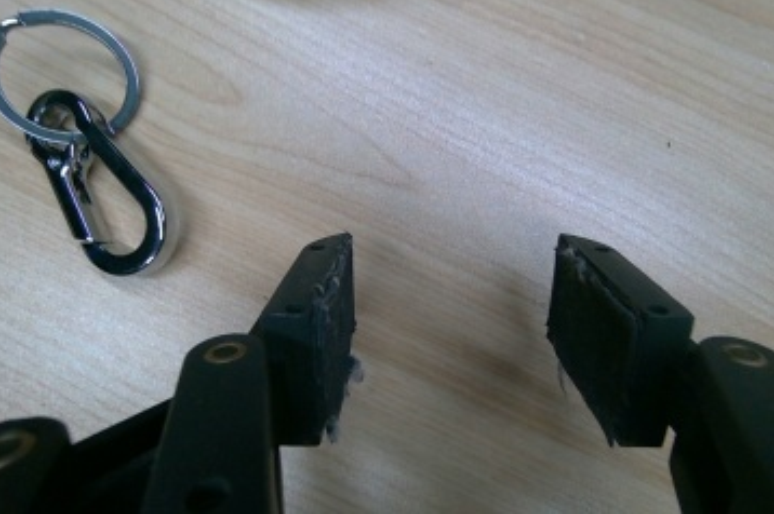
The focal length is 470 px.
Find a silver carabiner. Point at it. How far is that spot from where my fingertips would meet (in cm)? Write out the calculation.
Where the fingertips would meet: at (451, 281), depth ~ 11.2 cm
Silver carabiner: at (65, 160), depth ~ 10.6 cm
Ahead = object depth - fingertip depth = 10.6 - 11.2 = -0.6 cm
Right of the fingertips ~ -8.8 cm
Down from the fingertips ~ -2.8 cm
Distance = sqrt(ahead**2 + right**2 + down**2) = sqrt((-0.6)**2 + (-8.8)**2 + (-2.8)**2) = 9.3 cm
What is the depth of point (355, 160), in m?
0.117
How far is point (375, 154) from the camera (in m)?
0.117
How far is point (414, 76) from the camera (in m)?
0.121
